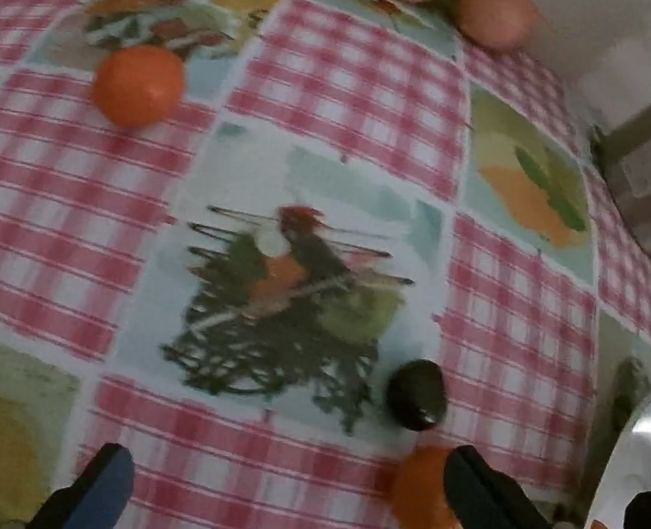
Relative to the camera, point x=199, y=508 sits at a depth of 11 cm.
The camera sees point x=297, y=404 at a depth of 14 cm.
Along the camera's viewing axis, point x=170, y=422 is 12 cm out.
The distance from the camera to point x=567, y=206 is 23 cm.
Measured from the camera, point x=485, y=477 is 8 cm away.
The estimated depth of point x=88, y=200 from the camera is 14 cm.
The actual distance between point x=574, y=326 and point x=485, y=477 is close to 16 cm.
